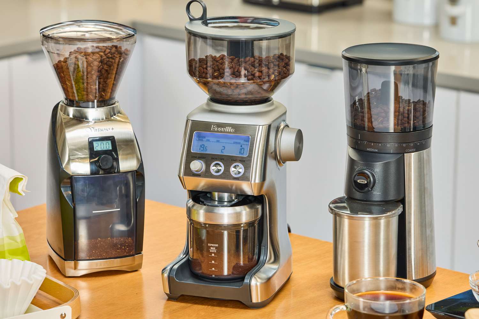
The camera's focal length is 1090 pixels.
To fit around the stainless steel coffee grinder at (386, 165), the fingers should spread 13 centimeters.
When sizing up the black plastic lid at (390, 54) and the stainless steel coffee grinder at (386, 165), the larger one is the stainless steel coffee grinder.
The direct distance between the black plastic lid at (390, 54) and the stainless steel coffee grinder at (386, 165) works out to 18 centimeters.
